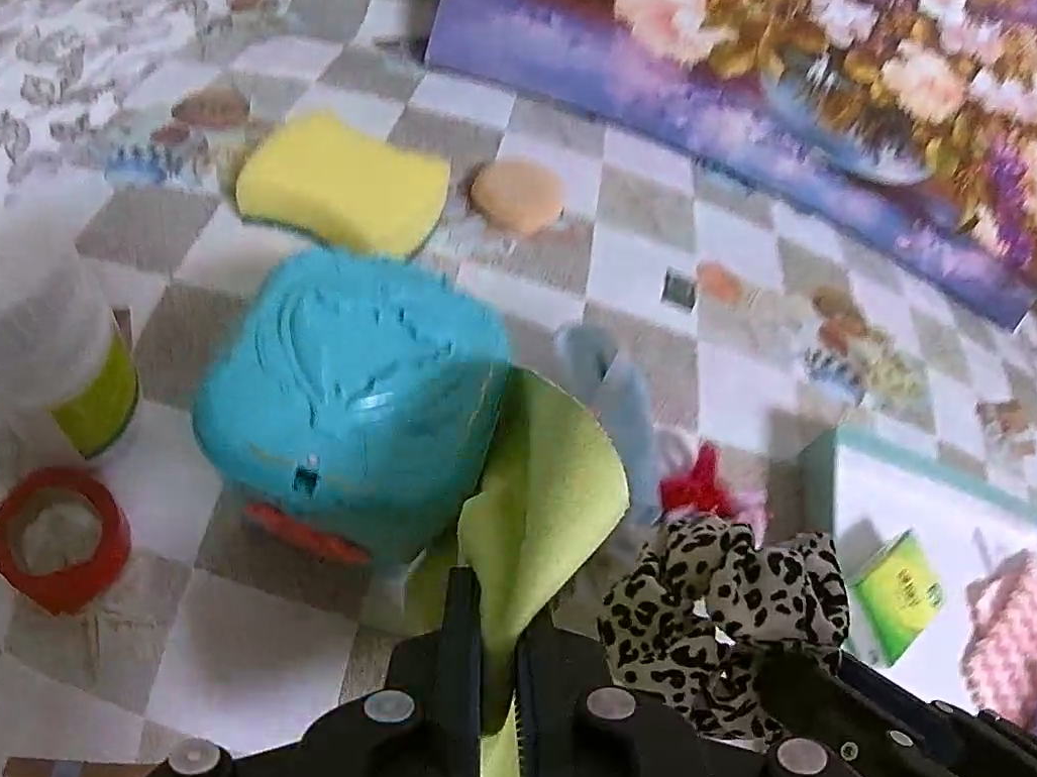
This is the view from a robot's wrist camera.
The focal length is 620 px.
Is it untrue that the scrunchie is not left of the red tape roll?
no
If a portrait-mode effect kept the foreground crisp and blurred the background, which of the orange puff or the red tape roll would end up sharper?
the red tape roll
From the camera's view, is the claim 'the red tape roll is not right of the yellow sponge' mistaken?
no
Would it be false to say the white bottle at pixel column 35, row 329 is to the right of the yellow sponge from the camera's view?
yes
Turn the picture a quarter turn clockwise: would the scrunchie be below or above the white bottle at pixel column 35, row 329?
below
